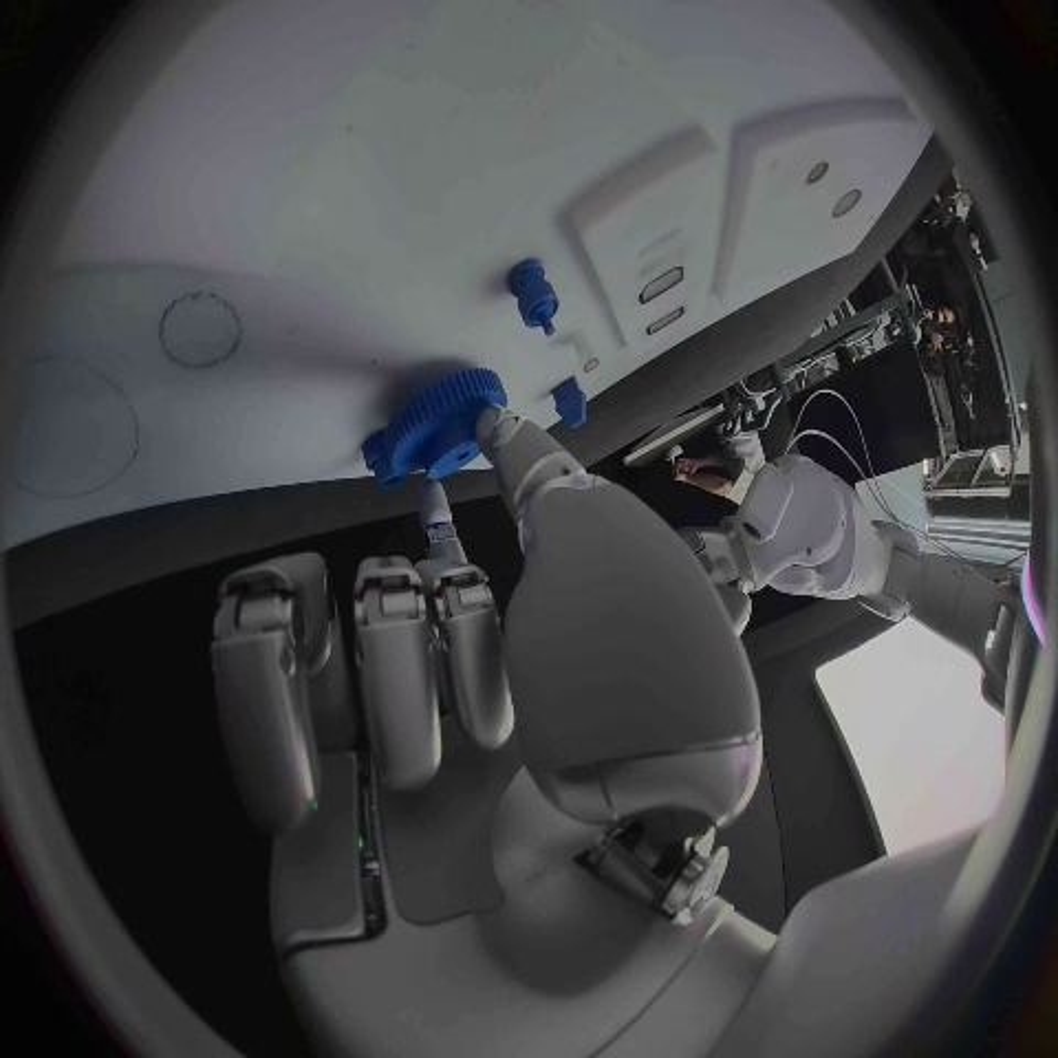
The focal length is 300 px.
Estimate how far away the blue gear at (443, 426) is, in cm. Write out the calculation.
True span ≈ 6.9 cm
Edge pixels: (374, 473), (500, 388)
Span in the image = √((500 − 374)² + (473 − 388)²) = 152 px
Distance from the camera = focal length × true span / span in the image = 300 × 6.9 / 152 = 13.6 cm
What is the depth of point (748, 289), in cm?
13.2
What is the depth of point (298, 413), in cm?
8.9
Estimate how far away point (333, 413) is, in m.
0.102
